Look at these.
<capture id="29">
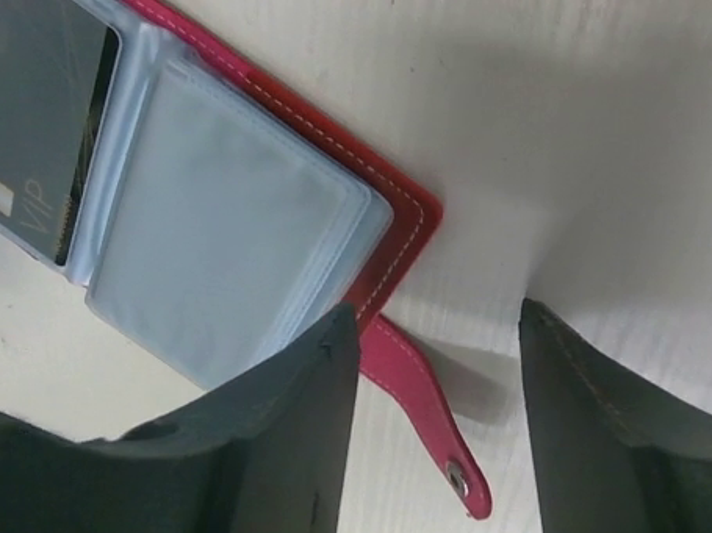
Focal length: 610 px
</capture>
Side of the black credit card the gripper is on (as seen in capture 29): right
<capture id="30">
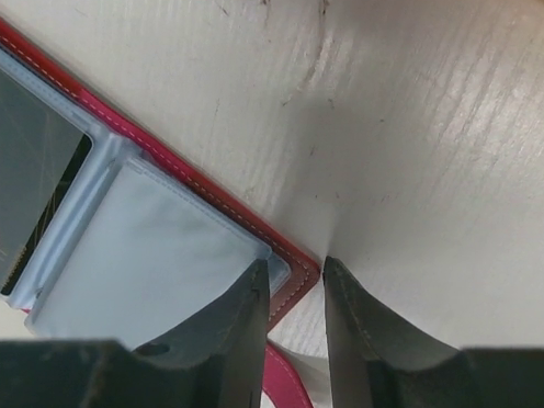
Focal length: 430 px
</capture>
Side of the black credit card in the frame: left.
